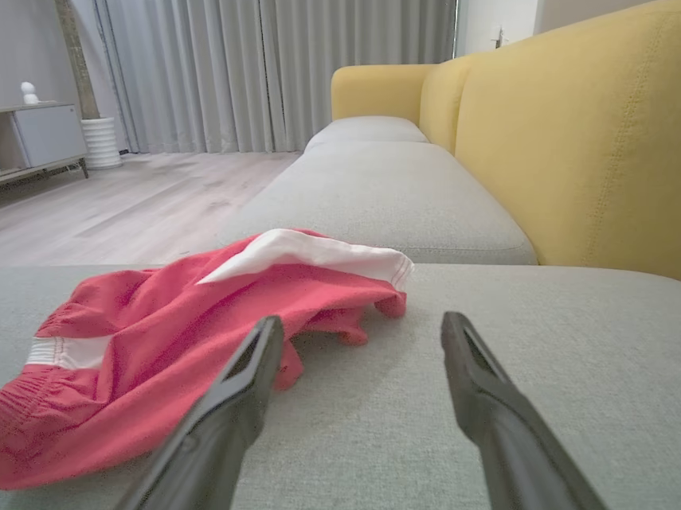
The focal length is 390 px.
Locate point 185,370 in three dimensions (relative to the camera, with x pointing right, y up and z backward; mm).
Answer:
(-83, -62, -207)

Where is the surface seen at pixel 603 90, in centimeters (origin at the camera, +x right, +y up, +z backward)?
(35.7, 22.4, -53.5)

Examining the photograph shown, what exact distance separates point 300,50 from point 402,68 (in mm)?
1140

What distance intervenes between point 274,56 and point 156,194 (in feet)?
5.852

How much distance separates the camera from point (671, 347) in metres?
0.294

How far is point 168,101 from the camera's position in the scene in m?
3.656

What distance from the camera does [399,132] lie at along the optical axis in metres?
1.886

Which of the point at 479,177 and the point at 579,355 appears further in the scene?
the point at 479,177

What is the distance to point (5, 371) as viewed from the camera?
280 mm

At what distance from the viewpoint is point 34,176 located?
291.8cm

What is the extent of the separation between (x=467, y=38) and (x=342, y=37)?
106.0cm

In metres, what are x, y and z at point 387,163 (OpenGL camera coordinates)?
(0.128, 0.246, -1.091)

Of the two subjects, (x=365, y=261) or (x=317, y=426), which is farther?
(x=365, y=261)

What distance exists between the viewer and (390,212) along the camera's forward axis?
700 millimetres

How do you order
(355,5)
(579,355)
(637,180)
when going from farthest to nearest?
(355,5) > (637,180) > (579,355)

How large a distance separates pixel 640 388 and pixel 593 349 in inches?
1.79

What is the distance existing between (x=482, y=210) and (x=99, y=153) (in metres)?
3.180

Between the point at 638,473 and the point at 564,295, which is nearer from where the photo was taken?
the point at 638,473

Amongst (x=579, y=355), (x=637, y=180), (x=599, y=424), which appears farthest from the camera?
(x=637, y=180)

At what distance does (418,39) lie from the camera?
332.1 centimetres

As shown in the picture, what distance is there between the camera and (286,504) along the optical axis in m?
0.185

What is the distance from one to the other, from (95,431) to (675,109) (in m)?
0.660

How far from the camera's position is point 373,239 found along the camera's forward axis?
2.093 ft
